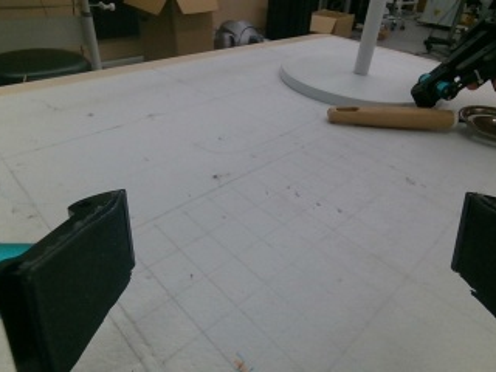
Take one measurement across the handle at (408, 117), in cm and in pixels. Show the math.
True size ≈ 12.5 cm
Opposite edges: (327, 114), (454, 119)
Apparent size = √((454 - 327)² + (119 - 114)²) = 127 px
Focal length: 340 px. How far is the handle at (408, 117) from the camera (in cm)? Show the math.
Depth = focal length × true size / apparent size = 340 × 12.5 / 127 = 33.5 cm
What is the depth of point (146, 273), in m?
0.168
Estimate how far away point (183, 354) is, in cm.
13.6
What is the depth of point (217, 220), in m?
0.206
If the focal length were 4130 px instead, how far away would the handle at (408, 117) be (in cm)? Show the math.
Depth = focal length × true size / apparent size = 4130 × 12.5 / 127 = 406.5 cm
